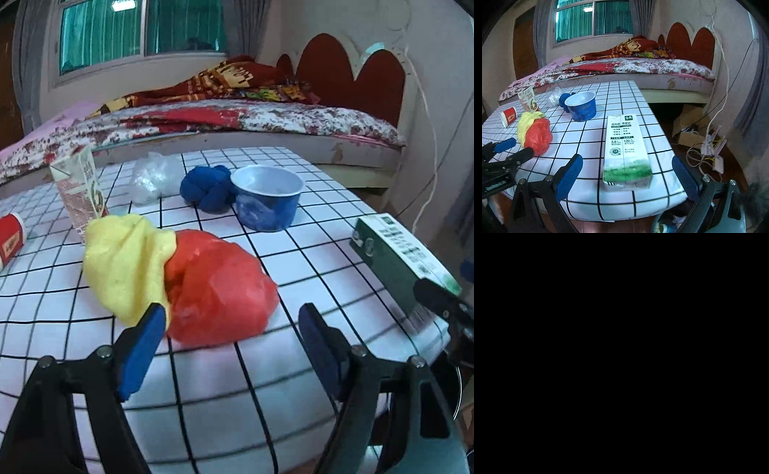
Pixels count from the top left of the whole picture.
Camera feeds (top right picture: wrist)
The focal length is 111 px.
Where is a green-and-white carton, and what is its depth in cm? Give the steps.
Pixel: (625, 150)
Opposite edges: (605, 148), (646, 151)
Span in the image = sqrt((646 - 605)**2 + (151 - 148)**2) = 41 px
Physical span ~ 5.3 cm
Distance from the camera = focal length * physical span / span in the image = 111 * 5.3 / 41 = 14.3 cm
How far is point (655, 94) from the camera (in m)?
0.670
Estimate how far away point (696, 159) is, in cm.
61.9
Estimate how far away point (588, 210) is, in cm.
10.3
